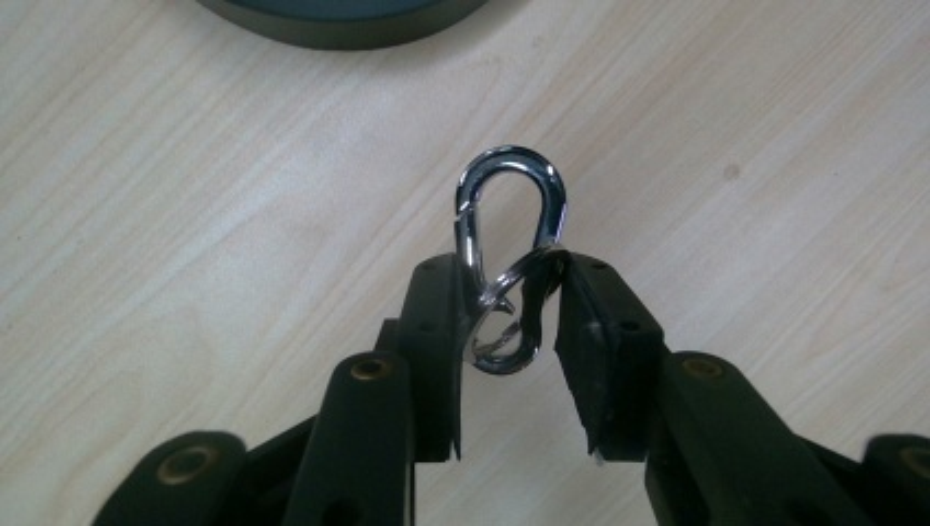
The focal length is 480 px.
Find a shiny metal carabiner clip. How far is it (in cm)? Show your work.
Location: (538, 268)
Edges: (507, 147), (515, 371)
Span in pixels = sqrt((515 - 507)**2 + (371 - 147)**2) = 224 px
Real span ~ 5.1 cm
Distance from the camera = focal length * real span / span in pixels = 480 * 5.1 / 224 = 10.9 cm
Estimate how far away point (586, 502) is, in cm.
19.1
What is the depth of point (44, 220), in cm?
15.0
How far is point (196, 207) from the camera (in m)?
0.154
